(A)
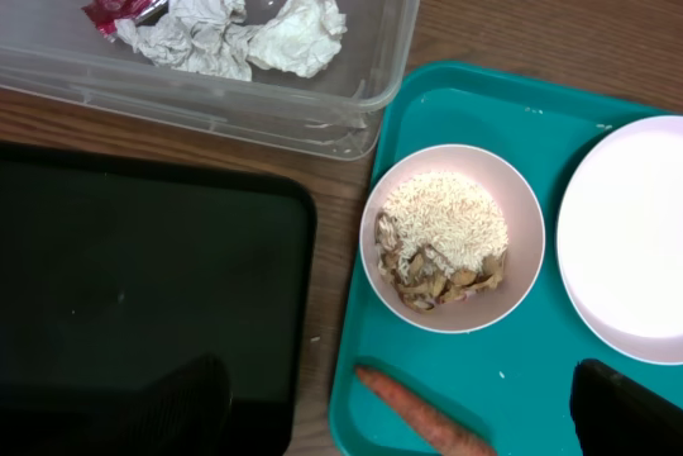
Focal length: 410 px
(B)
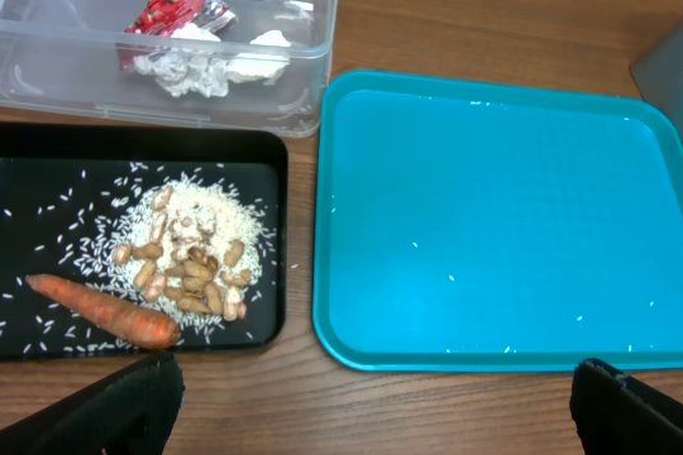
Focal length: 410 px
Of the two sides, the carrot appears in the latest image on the left.
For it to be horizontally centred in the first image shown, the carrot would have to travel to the left.
